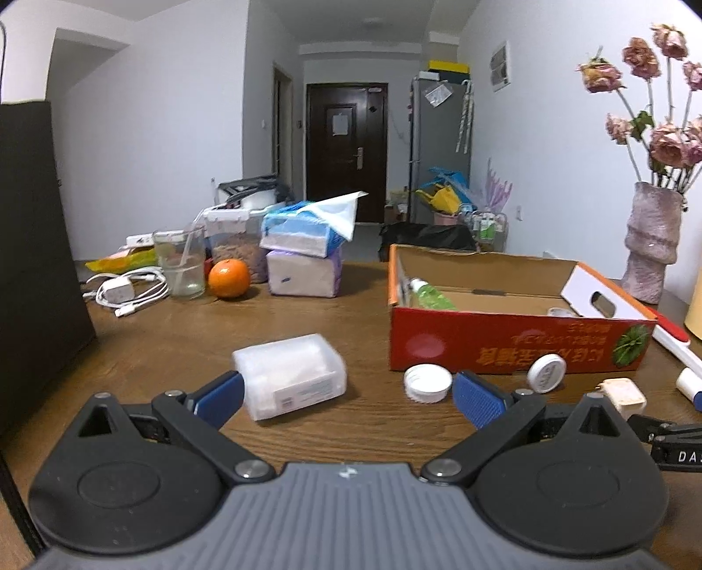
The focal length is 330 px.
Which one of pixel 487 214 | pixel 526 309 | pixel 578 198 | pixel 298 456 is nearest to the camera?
pixel 298 456

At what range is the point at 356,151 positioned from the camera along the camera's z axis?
442.3cm

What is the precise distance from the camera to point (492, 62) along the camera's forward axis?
6.087 ft

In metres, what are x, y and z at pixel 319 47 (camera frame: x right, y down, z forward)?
(-0.426, -3.427, 3.641)

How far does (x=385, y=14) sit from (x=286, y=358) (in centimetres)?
403.5

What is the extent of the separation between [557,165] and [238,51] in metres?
2.54

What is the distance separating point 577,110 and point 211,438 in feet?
5.28

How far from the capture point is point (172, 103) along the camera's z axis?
7.396ft

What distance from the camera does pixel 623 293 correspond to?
33.1cm

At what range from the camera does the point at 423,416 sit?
0.26 metres

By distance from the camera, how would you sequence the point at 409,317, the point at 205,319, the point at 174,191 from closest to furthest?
1. the point at 409,317
2. the point at 205,319
3. the point at 174,191

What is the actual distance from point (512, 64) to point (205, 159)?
2.50 meters

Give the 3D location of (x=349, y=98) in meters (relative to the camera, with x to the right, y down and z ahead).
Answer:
(-0.003, -2.775, 4.123)

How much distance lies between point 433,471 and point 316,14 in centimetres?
414.7

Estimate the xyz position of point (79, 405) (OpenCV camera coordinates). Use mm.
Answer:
(-269, 112, 228)

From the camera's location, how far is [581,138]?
1.02 metres

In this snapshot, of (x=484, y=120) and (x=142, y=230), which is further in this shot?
(x=142, y=230)

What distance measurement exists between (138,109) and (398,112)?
133.42 inches

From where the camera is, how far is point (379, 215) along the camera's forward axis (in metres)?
4.76

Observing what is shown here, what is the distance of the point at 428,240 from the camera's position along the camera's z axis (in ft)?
5.18

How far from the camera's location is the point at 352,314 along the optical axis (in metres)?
0.44

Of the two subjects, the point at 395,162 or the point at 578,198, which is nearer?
the point at 578,198

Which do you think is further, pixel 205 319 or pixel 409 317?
pixel 205 319
